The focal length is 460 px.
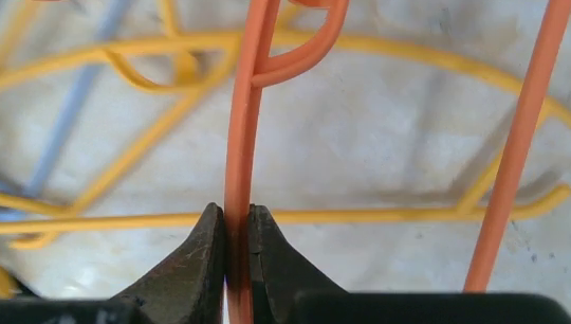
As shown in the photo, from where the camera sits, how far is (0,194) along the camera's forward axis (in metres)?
0.248

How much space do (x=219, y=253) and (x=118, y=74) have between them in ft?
0.500

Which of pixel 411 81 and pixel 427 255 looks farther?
pixel 427 255

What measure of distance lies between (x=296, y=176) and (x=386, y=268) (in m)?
0.067

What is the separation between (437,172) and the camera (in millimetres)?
222

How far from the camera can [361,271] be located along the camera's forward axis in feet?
0.799

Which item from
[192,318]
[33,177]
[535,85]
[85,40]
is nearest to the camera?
[192,318]

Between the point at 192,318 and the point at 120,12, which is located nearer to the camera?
the point at 192,318

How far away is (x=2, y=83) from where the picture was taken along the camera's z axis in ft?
0.768

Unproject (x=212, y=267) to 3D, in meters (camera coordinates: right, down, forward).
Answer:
(-0.015, 0.022, 0.094)

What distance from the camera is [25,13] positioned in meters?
0.222

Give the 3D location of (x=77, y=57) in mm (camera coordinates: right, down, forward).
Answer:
(-106, -53, 224)

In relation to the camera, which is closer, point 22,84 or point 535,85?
point 535,85

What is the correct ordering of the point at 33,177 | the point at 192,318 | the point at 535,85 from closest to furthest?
the point at 192,318 < the point at 535,85 < the point at 33,177

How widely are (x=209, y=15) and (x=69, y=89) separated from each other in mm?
87

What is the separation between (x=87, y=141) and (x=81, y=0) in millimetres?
73

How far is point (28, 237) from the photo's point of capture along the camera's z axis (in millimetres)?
265

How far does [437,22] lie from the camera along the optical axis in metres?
0.201

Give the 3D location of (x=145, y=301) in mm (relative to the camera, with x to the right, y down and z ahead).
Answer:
(-23, 23, 74)

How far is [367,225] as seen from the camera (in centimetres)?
23.5

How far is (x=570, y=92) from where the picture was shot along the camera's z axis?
204 millimetres

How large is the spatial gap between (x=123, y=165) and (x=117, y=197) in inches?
0.83

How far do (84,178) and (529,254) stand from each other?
0.765 ft
